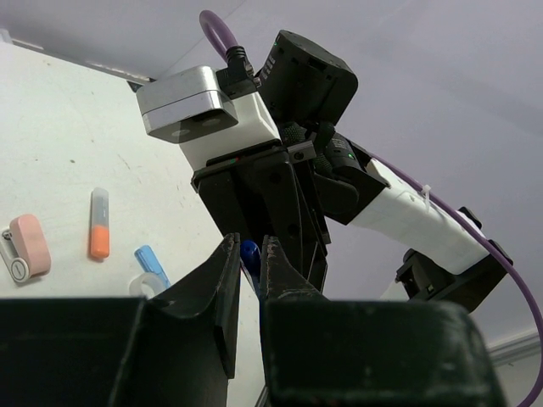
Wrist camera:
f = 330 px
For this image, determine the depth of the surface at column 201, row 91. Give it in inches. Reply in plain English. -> The surface at column 201, row 91 sits about 6.3in away.
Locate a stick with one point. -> column 99, row 223
